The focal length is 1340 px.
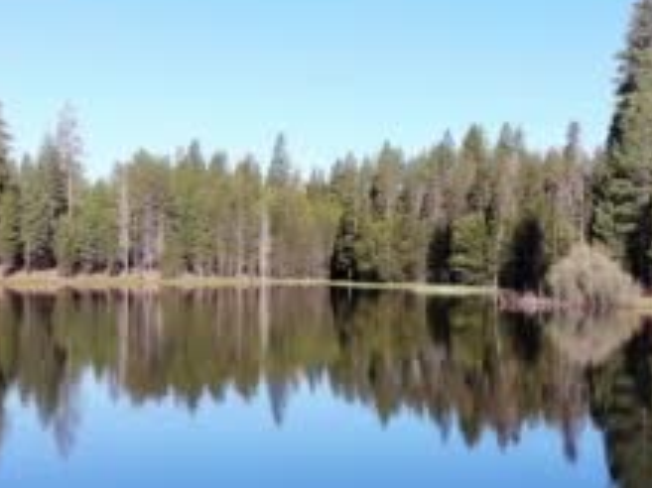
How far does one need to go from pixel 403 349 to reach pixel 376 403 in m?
18.4

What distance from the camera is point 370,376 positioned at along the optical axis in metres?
47.1

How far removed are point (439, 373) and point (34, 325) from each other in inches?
1247

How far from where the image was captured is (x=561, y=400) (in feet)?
127

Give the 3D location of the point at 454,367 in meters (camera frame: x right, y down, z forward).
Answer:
(4.79, 4.62, 49.77)

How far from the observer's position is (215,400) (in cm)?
4101

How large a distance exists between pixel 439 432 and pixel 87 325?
4257cm

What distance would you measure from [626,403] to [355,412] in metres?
7.67

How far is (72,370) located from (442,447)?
20.6 meters

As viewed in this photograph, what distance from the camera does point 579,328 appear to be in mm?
68133

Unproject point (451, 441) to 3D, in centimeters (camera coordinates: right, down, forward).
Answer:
(305, 483, 3245)

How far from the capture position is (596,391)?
40411 millimetres

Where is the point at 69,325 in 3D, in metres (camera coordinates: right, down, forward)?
(-13.69, 4.44, 73.75)

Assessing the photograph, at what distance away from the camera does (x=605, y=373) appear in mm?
45344

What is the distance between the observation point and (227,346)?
60.6m

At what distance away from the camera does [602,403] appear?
3765 cm

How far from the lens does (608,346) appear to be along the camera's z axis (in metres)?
56.4
